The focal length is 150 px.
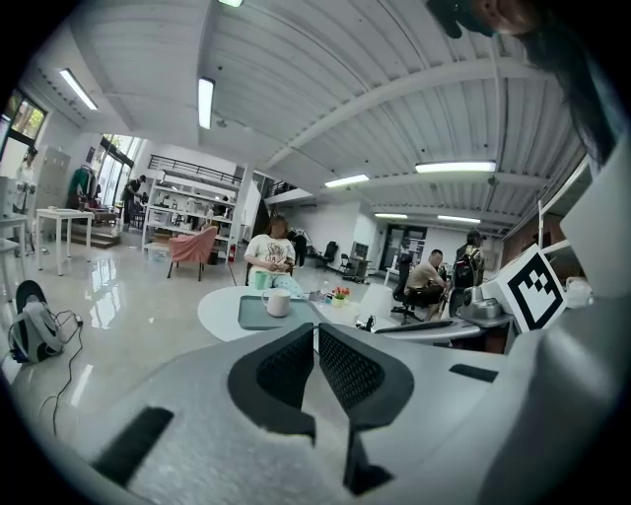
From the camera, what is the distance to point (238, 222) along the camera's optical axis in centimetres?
343.4

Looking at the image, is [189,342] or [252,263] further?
[252,263]

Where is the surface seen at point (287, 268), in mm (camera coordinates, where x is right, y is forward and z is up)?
(-285, 1480, -172)

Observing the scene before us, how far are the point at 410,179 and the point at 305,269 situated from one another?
3844 mm

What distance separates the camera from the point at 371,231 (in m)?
5.18

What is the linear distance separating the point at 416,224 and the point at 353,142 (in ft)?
12.44

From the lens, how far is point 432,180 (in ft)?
7.92

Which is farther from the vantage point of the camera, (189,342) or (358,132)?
(358,132)

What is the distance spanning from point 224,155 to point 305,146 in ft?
7.00

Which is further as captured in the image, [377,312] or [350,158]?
[350,158]

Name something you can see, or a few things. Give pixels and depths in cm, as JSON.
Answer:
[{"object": "tray", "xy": [248, 315], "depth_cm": 49.4}, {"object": "cup", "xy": [275, 303], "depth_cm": 51.9}]

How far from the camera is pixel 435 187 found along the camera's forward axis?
9.201ft

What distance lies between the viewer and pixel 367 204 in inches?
195.91

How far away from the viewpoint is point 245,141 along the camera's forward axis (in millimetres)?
2726

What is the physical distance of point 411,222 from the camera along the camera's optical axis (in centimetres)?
466.0

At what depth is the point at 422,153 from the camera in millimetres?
1952

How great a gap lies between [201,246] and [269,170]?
9.867ft

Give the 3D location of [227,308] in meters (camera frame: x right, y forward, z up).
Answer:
(-0.334, 0.497, -0.214)
